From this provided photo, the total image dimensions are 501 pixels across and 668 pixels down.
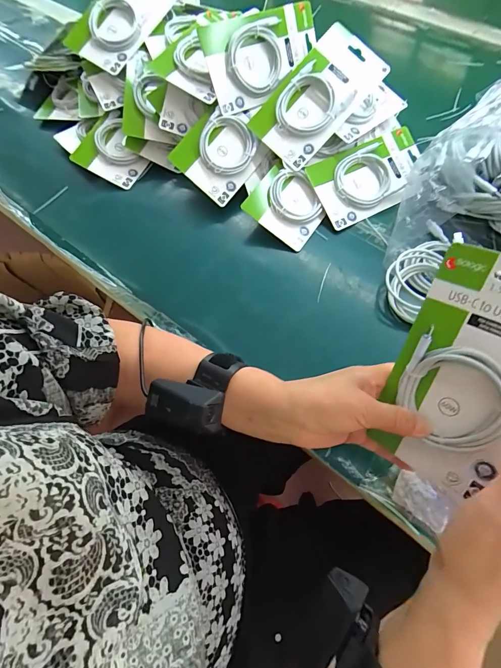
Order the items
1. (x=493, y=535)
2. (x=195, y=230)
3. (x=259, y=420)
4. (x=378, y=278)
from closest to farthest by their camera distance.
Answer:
(x=493, y=535) → (x=259, y=420) → (x=378, y=278) → (x=195, y=230)

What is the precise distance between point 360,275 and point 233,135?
0.276m

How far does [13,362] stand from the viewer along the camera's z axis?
224 mm

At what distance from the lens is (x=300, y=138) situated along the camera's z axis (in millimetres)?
471

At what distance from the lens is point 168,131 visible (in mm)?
504

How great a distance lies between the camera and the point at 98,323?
1.012 feet

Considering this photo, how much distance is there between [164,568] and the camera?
0.816 feet

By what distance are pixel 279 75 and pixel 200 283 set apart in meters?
0.328

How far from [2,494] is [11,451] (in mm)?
22

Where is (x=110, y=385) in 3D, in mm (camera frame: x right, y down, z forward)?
(-126, 46, 303)

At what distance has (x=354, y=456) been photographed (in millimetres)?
353

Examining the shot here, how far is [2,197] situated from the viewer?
519mm

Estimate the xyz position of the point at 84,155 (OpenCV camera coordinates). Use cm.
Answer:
(-25.7, -27.7, 52.3)

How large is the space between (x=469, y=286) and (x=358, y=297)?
191 millimetres

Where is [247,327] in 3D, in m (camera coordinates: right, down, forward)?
(-0.003, -0.009, 0.425)

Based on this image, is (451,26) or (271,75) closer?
(271,75)

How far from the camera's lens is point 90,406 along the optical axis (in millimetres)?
302

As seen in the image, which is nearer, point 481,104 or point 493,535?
point 493,535

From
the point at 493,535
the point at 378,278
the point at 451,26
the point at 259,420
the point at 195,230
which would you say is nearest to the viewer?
the point at 493,535

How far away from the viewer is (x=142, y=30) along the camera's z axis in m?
0.529

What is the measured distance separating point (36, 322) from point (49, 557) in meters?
0.157

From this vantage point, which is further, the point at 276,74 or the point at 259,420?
the point at 276,74
